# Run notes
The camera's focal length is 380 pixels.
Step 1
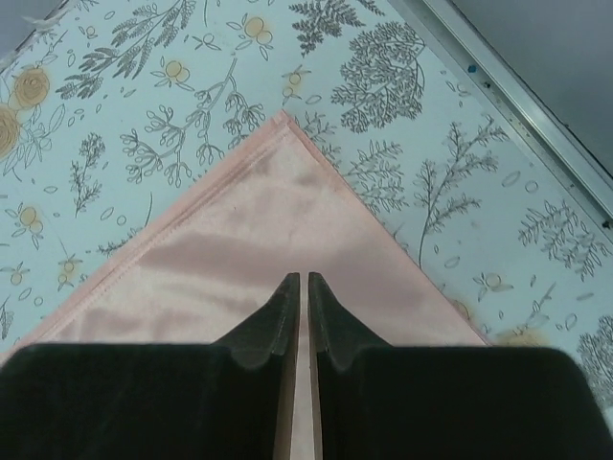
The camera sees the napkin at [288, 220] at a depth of twenty-two centimetres.
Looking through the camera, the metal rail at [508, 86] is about twenty-one centimetres away.
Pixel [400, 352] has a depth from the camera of three centimetres.
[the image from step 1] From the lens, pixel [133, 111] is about twenty-four centimetres away.
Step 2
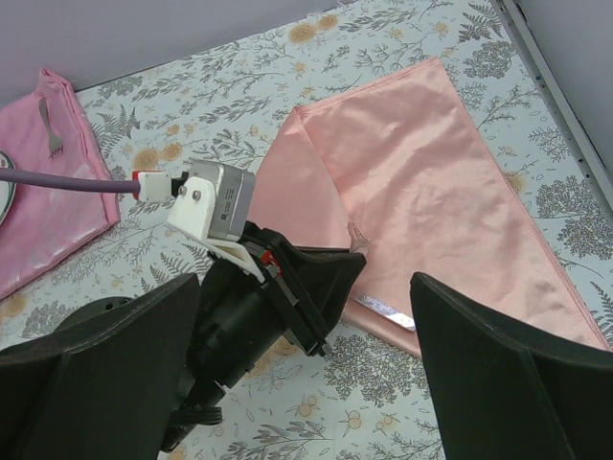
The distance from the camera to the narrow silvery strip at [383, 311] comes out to thirty-seven centimetres.
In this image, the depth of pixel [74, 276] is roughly forty-eight centimetres.
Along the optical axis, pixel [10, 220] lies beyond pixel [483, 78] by eight centimetres.
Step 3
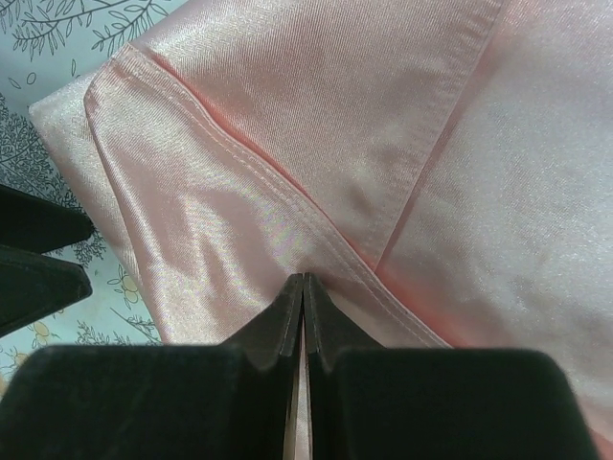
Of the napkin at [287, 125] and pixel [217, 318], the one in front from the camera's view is the napkin at [287, 125].
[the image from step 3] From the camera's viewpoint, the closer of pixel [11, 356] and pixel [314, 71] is pixel [314, 71].
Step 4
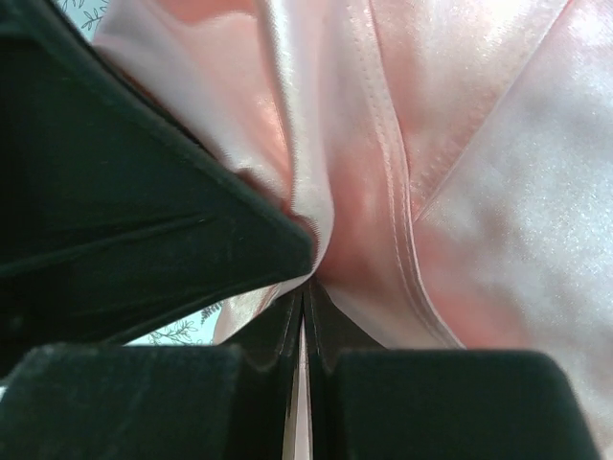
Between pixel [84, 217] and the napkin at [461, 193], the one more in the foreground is pixel [84, 217].
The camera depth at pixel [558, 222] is eleven centimetres.
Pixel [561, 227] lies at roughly eleven centimetres from the camera.
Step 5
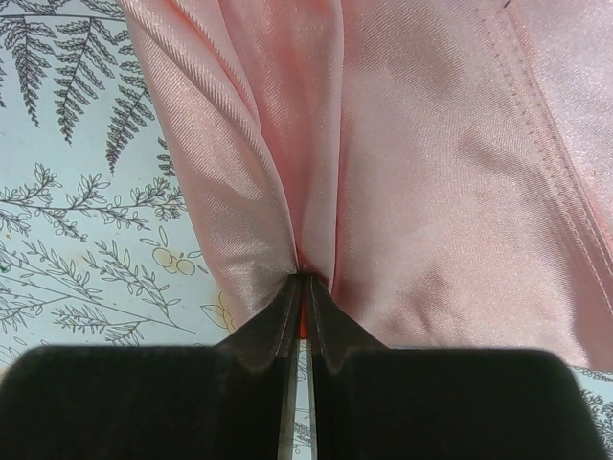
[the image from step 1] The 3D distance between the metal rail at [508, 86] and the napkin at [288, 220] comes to fifteen centimetres.
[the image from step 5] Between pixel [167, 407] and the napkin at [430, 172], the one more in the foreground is pixel [167, 407].
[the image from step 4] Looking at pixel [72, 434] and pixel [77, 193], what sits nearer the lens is pixel [72, 434].
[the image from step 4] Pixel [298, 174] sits thirteen centimetres from the camera.
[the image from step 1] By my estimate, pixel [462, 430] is three centimetres from the camera.
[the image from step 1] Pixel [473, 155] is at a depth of twenty-one centimetres.
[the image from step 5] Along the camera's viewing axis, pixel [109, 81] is thirteen centimetres out.
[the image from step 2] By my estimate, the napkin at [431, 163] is forty-two centimetres from the camera.
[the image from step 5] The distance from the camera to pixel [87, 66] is twelve centimetres.
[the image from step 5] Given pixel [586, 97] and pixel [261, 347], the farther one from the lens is pixel [586, 97].
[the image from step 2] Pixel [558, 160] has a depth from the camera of thirty-nine centimetres.
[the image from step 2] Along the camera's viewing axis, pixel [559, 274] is thirty-five centimetres out.
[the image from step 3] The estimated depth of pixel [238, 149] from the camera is fourteen centimetres.
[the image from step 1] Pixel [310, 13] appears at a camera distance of twenty-three centimetres.
